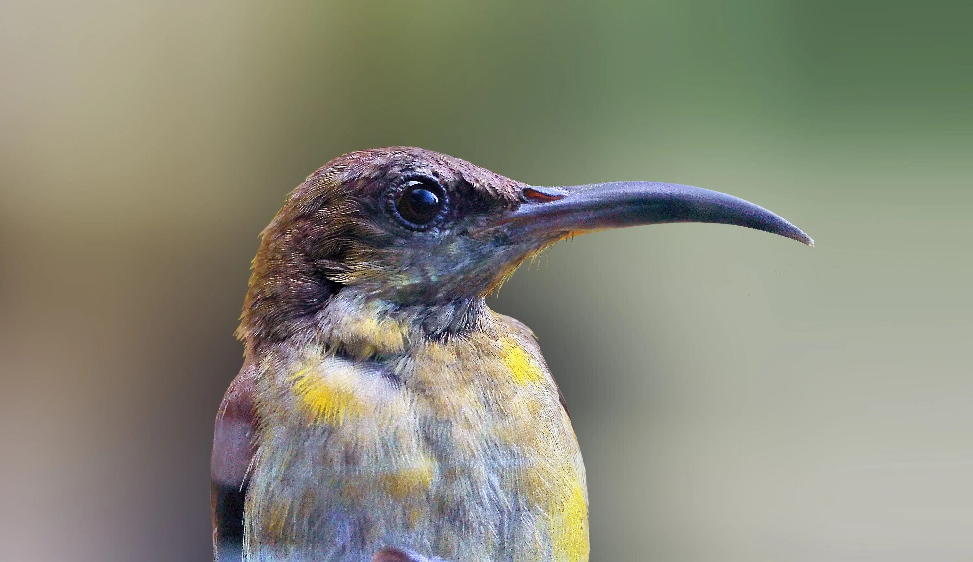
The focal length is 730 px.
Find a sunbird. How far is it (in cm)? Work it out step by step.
Position in the image: (415, 366)
Edges: (260, 560), (576, 186)
Size in the image = sqrt((576 - 260)**2 + (560 - 186)**2) = 490 px
True size ~ 3.2 cm
Depth = focal length * true size / size in the image = 730 * 3.2 / 490 = 4.8 cm
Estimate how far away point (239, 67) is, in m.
0.057
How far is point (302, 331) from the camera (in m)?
0.049
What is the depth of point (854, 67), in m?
0.059
